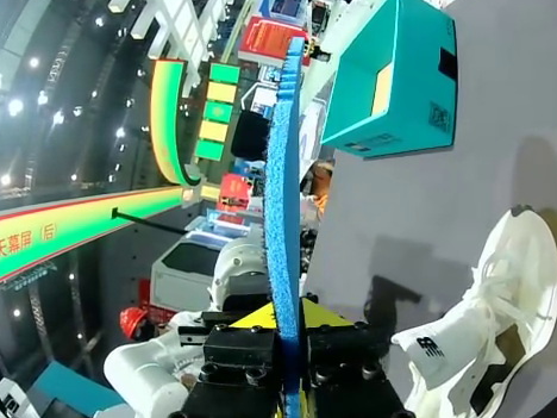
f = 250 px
the surface at 206,12 depth estimate:
6.15m
spatial distance the surface at 108,83 to the surface at 430,82:
6.95m
the surface at 270,31 range from camera:
5.92m
the surface at 329,225 camera distance:
0.88m
depth of the surface at 249,30:
5.99m
viewer distance to the surface at 108,83:
4.70m
distance camera to the surface at 430,82:
0.32m
the surface at 396,197 depth:
0.49m
